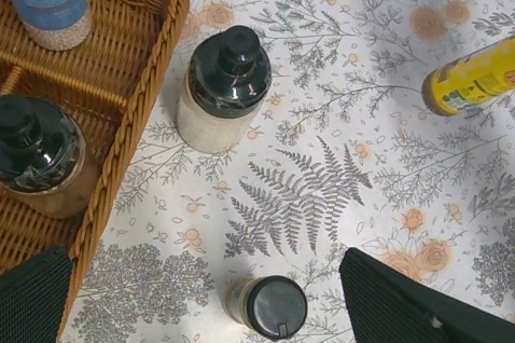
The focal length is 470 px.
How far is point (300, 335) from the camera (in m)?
0.404
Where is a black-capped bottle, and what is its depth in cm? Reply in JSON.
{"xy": [228, 73], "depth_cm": 30.6}
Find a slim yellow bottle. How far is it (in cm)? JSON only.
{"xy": [482, 76], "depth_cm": 36.2}
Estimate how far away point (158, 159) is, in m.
0.414
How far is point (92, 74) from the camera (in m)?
0.412
